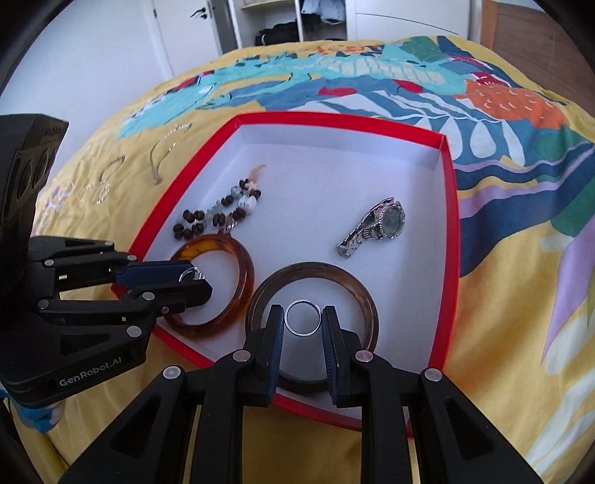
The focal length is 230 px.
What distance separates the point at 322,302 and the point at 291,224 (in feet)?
0.20

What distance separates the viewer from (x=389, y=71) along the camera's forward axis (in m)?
0.36

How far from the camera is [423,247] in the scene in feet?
0.46

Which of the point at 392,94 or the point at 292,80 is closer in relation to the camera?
the point at 392,94

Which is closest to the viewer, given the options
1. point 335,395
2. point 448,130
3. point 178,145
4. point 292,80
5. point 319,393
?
point 335,395

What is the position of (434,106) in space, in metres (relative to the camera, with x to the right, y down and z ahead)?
(0.196, -0.220, 0.248)

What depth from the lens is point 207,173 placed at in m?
0.19

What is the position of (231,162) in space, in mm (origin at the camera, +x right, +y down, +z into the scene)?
(-74, -96, 216)

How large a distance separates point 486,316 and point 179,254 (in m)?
0.22

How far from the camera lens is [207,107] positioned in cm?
33.2

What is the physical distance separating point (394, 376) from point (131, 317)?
113mm

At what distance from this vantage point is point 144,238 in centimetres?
14.6

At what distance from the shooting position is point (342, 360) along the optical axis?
75mm

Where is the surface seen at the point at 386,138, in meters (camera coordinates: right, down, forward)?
(0.072, -0.100, 0.171)

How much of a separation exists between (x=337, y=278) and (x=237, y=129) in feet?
0.61

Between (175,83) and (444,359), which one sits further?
(175,83)

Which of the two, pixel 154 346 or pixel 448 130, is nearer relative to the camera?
pixel 154 346

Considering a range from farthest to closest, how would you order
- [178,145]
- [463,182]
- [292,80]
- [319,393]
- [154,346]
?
[292,80]
[178,145]
[463,182]
[154,346]
[319,393]

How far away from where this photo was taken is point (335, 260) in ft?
0.48

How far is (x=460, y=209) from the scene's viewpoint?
0.496 ft

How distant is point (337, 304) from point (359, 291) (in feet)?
0.05

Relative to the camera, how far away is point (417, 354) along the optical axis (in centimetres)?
10.7

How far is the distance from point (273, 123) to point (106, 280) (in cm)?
19.8
